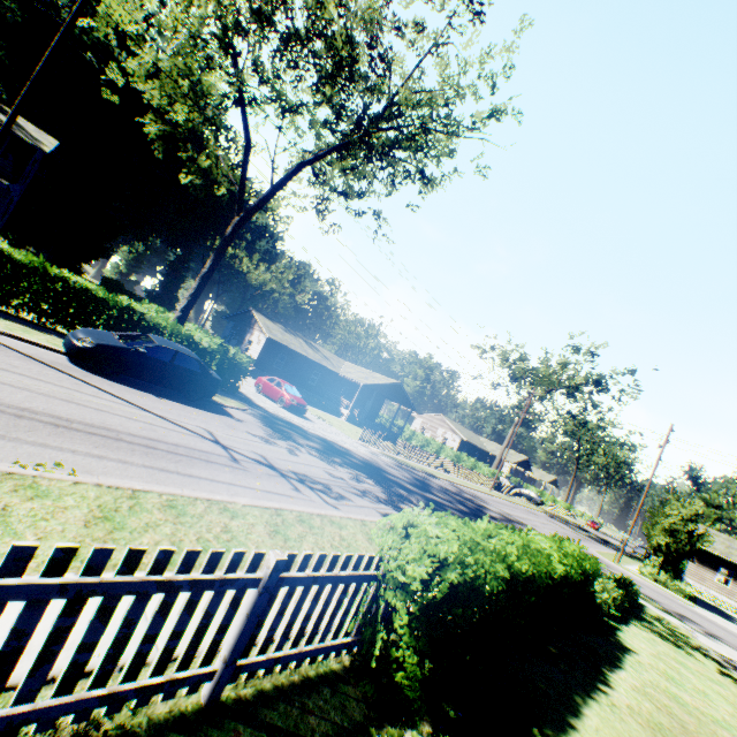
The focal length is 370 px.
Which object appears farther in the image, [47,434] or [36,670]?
[47,434]

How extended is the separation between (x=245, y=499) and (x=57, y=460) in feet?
10.5

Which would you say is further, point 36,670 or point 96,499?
point 96,499

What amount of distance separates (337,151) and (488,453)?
2444 inches

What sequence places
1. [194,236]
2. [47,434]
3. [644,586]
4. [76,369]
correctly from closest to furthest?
[47,434] < [76,369] < [644,586] < [194,236]

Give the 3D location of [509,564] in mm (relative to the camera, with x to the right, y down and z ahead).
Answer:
(1972, 2745, 5152)

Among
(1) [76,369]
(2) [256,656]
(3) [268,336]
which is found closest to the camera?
(2) [256,656]

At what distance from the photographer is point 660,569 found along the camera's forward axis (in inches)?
1105

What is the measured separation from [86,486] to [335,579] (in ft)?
12.5

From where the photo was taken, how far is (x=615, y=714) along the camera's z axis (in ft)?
19.8

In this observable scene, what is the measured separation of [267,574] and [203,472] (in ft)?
17.5

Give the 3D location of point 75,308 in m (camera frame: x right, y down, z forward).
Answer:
(-11.38, -2.35, 14.31)

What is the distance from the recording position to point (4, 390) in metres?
7.02

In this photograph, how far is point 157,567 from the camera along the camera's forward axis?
254 centimetres

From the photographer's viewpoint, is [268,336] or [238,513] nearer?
[238,513]

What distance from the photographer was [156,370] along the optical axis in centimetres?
1258

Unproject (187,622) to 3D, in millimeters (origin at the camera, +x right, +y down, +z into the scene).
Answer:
(-1378, 1929, 2799)

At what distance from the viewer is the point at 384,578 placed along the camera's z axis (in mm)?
4180

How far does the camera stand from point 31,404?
7.00 metres

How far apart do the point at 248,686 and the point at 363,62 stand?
24.1 m

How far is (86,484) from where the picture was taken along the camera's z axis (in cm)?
511

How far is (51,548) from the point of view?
3.71m

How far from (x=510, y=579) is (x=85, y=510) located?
19.3 ft
